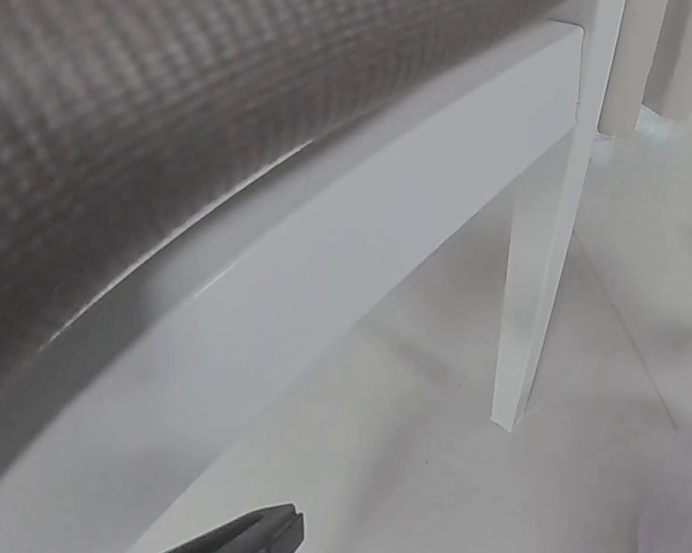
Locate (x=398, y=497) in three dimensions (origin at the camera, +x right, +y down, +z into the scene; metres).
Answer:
(0.041, 0.209, 0.407)

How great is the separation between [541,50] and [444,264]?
46.0 cm

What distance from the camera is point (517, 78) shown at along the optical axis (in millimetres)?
115

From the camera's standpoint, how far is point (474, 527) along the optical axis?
0.372 m

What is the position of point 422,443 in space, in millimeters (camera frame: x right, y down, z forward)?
(70, 166, 434)

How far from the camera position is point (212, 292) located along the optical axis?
0.082 m

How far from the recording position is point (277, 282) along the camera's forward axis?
93 mm

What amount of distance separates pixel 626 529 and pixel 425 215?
400 mm

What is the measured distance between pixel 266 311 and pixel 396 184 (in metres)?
0.040

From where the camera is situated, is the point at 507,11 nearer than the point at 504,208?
Yes

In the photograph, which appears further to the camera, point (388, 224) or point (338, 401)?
point (338, 401)

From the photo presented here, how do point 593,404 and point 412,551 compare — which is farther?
point 593,404

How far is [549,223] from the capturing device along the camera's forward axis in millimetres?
197

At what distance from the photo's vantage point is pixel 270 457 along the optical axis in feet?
1.514

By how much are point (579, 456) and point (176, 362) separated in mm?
424

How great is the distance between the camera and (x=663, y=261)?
1.628 feet

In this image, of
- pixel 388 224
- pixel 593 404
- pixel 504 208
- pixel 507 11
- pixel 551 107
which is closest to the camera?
pixel 507 11

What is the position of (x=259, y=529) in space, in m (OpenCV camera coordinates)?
(-0.020, 0.050, 0.088)

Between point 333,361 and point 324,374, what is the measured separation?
0.019 meters

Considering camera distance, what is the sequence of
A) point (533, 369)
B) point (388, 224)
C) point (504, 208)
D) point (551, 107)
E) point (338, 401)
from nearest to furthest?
point (388, 224)
point (551, 107)
point (533, 369)
point (338, 401)
point (504, 208)

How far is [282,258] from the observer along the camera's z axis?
0.091m

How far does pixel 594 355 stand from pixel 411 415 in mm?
212

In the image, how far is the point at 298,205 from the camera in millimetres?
89
